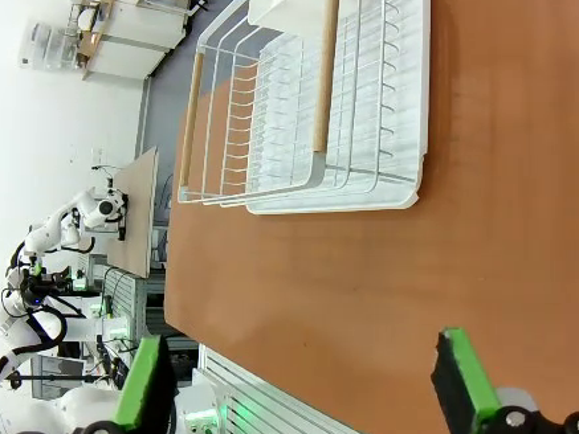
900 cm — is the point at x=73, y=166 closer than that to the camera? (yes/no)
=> Yes
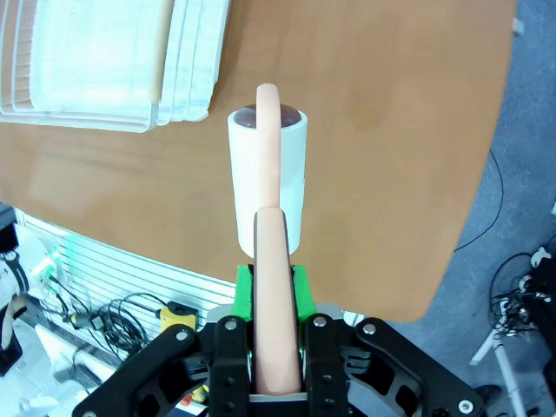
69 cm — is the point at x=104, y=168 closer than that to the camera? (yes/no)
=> Yes
